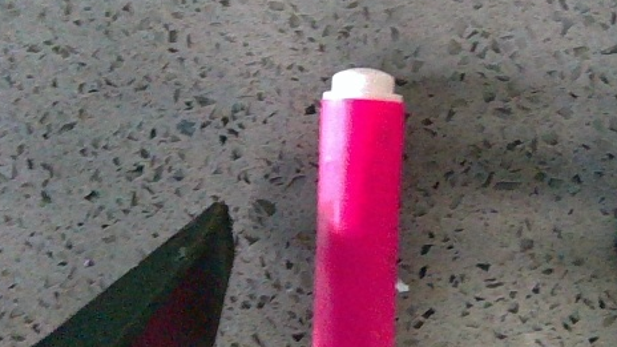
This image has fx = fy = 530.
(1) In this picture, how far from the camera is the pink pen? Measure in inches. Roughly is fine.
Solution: 4 in
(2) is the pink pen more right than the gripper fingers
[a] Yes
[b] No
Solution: b
